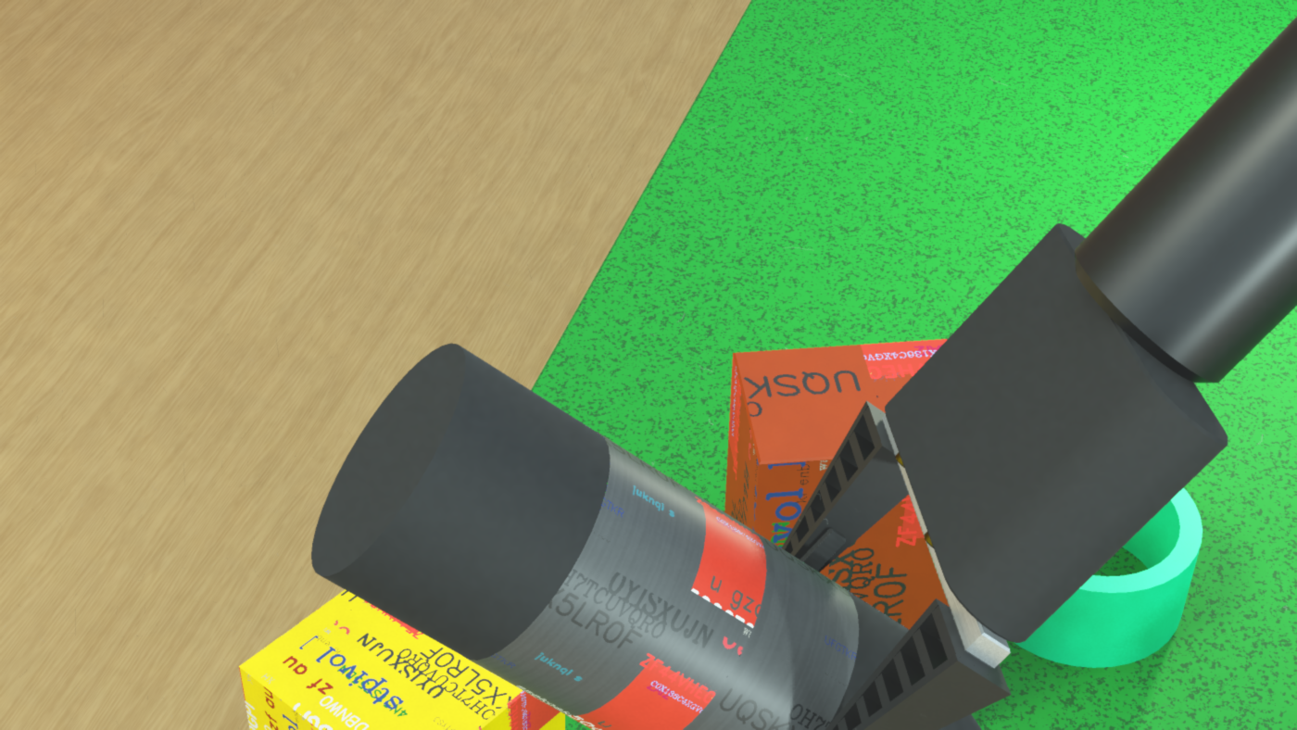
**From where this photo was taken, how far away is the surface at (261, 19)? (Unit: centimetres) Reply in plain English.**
About 270.9cm.

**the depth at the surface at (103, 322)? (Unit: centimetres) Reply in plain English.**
Maybe 220.6cm.

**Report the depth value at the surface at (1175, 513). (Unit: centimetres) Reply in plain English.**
It's 89.9cm away.

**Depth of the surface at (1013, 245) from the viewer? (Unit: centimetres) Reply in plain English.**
Estimated at 112.9cm.

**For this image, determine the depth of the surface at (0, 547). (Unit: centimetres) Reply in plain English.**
About 193.9cm from the camera.

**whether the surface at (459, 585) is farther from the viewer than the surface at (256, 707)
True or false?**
false

